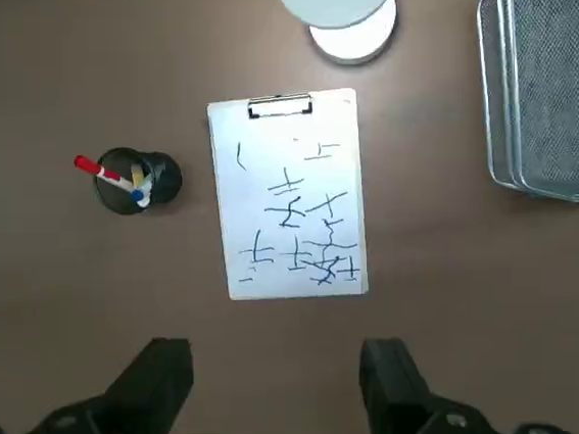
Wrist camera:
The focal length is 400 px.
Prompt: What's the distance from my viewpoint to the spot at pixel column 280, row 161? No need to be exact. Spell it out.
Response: twenty-four inches

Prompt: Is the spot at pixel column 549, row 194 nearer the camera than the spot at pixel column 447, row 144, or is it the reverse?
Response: the spot at pixel column 549, row 194

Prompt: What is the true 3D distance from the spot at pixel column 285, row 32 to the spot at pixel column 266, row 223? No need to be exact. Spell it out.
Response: eleven inches

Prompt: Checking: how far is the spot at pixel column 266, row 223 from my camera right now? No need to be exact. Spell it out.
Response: twenty-four inches

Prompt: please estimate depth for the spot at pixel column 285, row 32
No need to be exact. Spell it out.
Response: twenty-three inches

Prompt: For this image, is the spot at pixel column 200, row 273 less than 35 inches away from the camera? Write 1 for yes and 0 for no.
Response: 1

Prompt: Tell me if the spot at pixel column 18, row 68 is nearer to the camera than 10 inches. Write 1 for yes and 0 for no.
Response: 0

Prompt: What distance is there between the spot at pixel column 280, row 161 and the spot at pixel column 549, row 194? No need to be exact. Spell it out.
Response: fourteen inches

